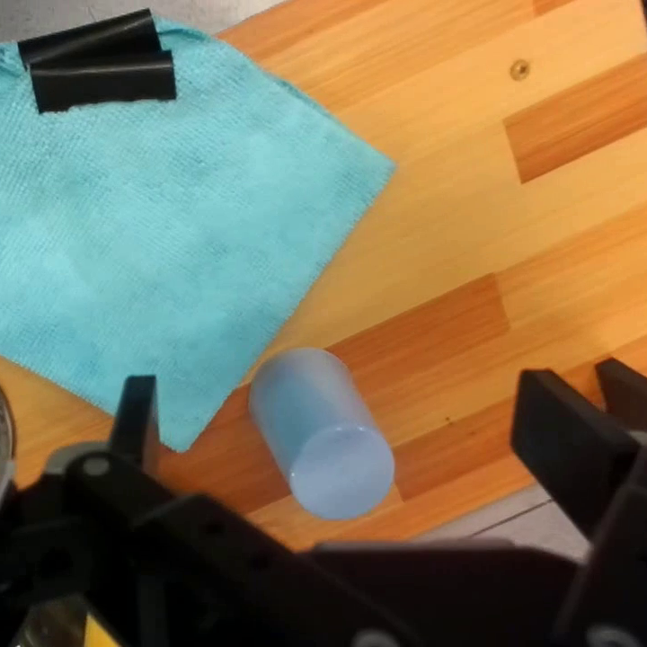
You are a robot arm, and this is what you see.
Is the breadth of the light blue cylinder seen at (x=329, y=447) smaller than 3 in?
yes

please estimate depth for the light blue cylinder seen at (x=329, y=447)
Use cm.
24.2

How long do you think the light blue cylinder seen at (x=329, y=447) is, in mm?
76

